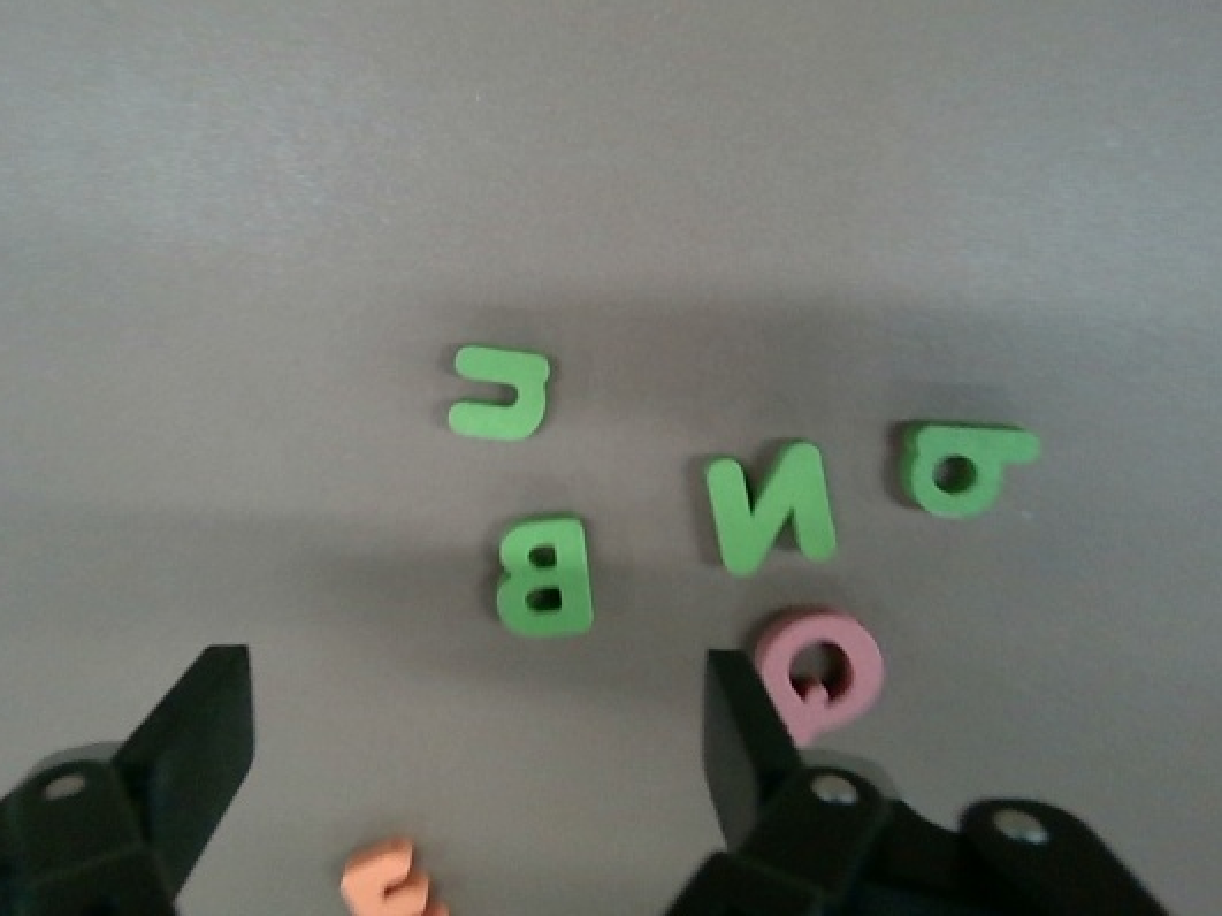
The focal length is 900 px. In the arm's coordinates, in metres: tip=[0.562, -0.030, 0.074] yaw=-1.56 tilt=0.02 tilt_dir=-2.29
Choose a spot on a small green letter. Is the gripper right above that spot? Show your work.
Small green letter: at (541, 599)
Where the gripper would land: (490, 573)
Offset right in the image ≈ 0.014 m
Offset up in the image ≈ -0.007 m
Image right, in the arm's axes = (cos(yaw), sin(yaw)) = (cos(-1.56), sin(-1.56)) = (0.011, -1.000)
Image up, in the arm's axes = (-sin(yaw), cos(yaw)) = (1.000, 0.011)
Move = offset right × image right + offset up × image up = 0.014 × (0.011, -1.000) + (-0.007) × (1.000, 0.011) = (-0.007, -0.014) m
New position = tip + move = (0.562, -0.030) + (-0.007, -0.014) = (0.555, -0.044) m
Distance to move = √((-0.007)² + (-0.014)²) = 0.016 m
Lined up (within 0.02 m)? 0.016 < 0.02, so yes
